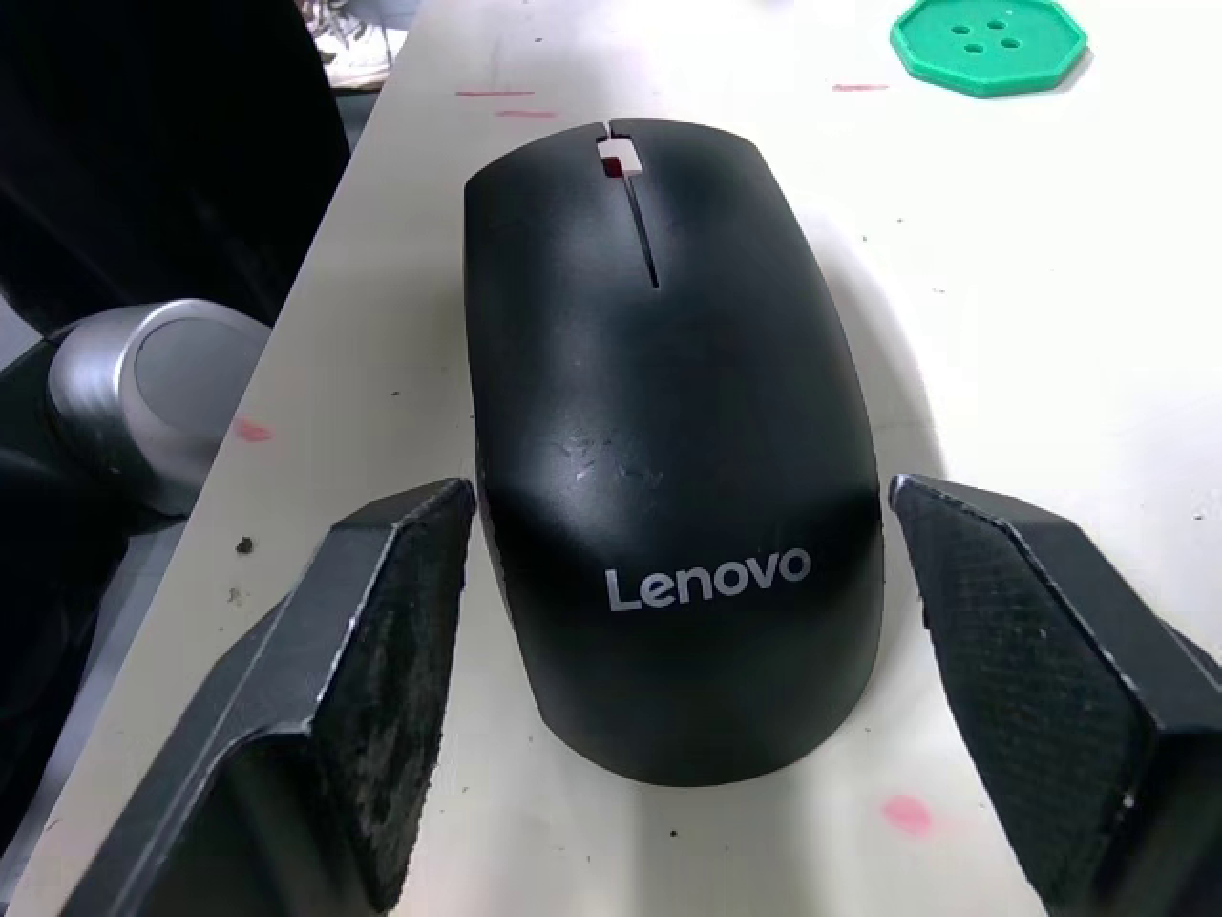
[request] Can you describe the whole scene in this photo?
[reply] A black Lenovo computer mouse lies on a white surface between two dark gripper fingers. A green, button-shaped object with four holes sits near the top right, and the surface has some pink and red marks. Beyond the left edge of the surface are dark objects, a rounded silver-grey part and part of a light-coloured shoe.
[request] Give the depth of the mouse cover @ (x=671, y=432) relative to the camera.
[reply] approximately 102 millimeters
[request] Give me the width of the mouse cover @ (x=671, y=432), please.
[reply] approximately 60 millimeters
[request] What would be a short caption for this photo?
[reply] Gripper around a black computer mouse
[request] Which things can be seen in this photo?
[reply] A black mouse, two dark gripper fingers, a green button-shaped object, a white surface, a rounded silver-grey part and part of a shoe are in view.
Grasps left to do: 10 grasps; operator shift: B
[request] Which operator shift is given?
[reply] The operator shift is B.
